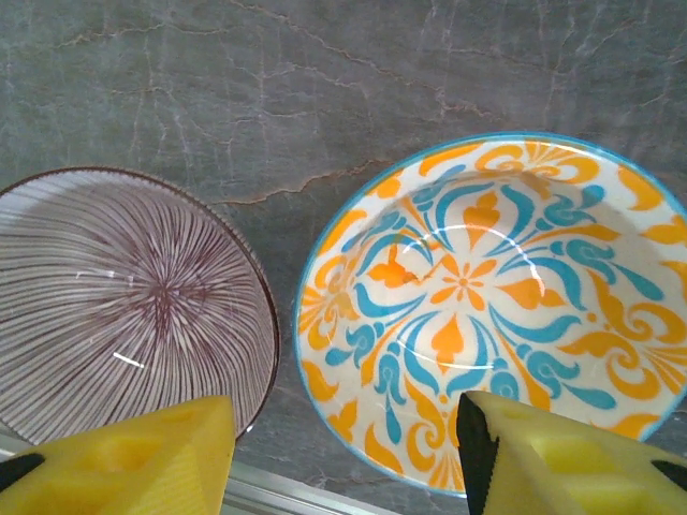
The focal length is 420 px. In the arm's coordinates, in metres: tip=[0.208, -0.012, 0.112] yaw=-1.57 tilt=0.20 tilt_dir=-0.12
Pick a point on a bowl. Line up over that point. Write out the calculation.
Bowl: pixel (136, 306)
Spot straight below the gripper: (341, 323)
Gap right in the image ≈ -0.091 m
Gap up in the image ≈ -0.009 m (measured parallel to the ground, though from here the point appears above the landing spot)
Image right, in the arm's axes = (cos(yaw), sin(yaw)) = (cos(-1.57), sin(-1.57)) = (0.001, -1.000)
Image up, in the arm's axes = (-sin(yaw), cos(yaw)) = (1.000, 0.001)
Move = gap right · image right + gap up · image up = -0.091 · (0.001, -1.000) + (-0.009) · (1.000, 0.001) = (-0.009, 0.091) m
Target = tip + move = (0.208, -0.012) + (-0.009, 0.091) = (0.199, 0.079) m
Length of the move = √((-0.009)² + 0.091²) = 0.091 m
Already lined up (within 0.02 m)? 0.091 ≥ 0.02, so no
